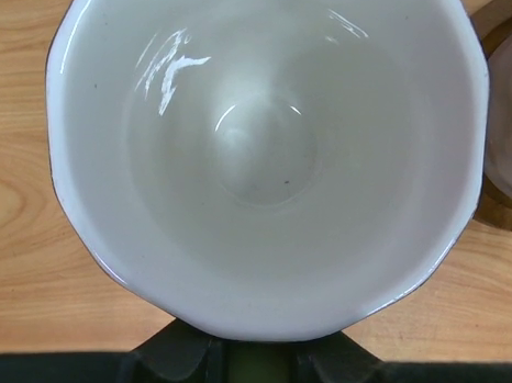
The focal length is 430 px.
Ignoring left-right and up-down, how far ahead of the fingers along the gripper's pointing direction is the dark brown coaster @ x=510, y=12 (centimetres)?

10.9 cm

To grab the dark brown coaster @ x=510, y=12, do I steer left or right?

Right

